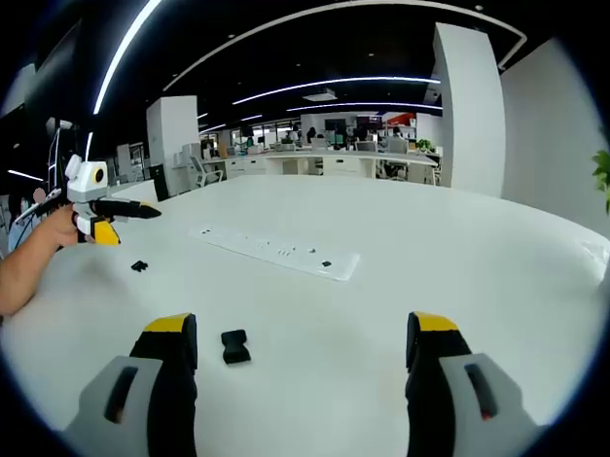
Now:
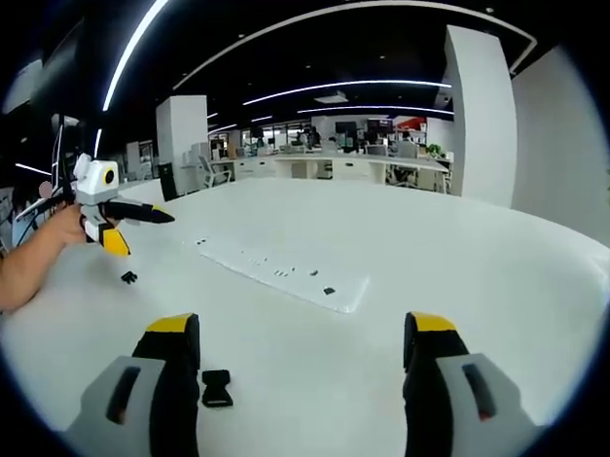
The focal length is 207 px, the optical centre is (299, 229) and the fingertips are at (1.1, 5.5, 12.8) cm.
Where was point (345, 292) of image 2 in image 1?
[340, 264]
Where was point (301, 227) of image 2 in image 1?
[297, 215]
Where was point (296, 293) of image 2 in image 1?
[296, 267]
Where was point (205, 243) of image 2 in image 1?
[210, 232]
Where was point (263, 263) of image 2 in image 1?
[266, 245]
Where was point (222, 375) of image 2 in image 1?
[239, 334]
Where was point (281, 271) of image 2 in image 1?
[283, 251]
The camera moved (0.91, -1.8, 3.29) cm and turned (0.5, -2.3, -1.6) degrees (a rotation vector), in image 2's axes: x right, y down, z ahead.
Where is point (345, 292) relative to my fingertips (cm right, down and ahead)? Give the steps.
In image 1: (340, 264)
Lens distortion: small
Without the rotation = (340, 264) rotated by (-0.5, 2.3, 1.6) degrees = (348, 267)
Parallax in y = 267 − 292 = -25 px
Pixels from centre = 267 − 229 = 38 px
Depth = (focal length × move down − pixels from centre × move ahead) / parallax = (207 × (-1.8) − 38 × 3.29) / (-25) = (-372.6 − 125.02) / (-25) = -497.62 / (-25) = 19.9 cm
Right of the camera ≈ 4.7 cm
Down from the camera ≈ 6.4 cm
Offset = (right, down, depth) − fingertips = (4.7, 6.4, 19.9) − (1.1, 5.5, 12.8) = (3.6, 0.9, 7.1) cm
Would the fingertips close on that exact spot? no
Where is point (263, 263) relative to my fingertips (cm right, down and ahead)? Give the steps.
In image 1: (266, 245)
Lens distortion: small
Without the rotation = (266, 245) rotated by (-0.5, 2.3, 1.6) degrees = (274, 246)
Parallax in y = 246 − 263 = -17 px
Pixels from centre = 246 − 229 = 17 px
Depth = (focal length × move down − pixels from centre × move ahead) / parallax = (207 × (-1.8) − 17 × 3.29) / (-17) = (-372.6 − 55.93) / (-17) = -428.53 / (-17) = 25.2 cm
Right of the camera = (x − centre x) × depth / focal length = (263 − 299) × 25.2 / 207 = -4.4 cm
Down from the camera = (y − centre y) × depth / focal length = (263 − 229) × 25.2 / 207 = 4.1 cm
Offset = (right, down, depth) − fingertips = (-4.4, 4.1, 25.2) − (1.1, 5.5, 12.8) = (-5.5, -1.4, 12.4) cm
Would the fingertips close on that exact spot? no
